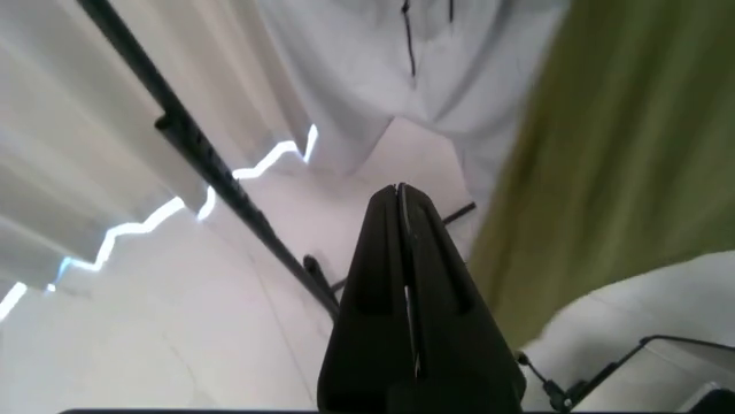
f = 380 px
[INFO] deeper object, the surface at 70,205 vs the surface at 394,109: the surface at 70,205
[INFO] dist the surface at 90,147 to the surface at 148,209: 29.2 cm
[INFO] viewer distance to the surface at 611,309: 89.9 cm
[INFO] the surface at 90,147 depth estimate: 100.4 cm
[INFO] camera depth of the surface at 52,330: 114.1 cm
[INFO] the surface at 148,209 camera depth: 124.1 cm
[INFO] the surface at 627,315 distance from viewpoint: 88.5 cm
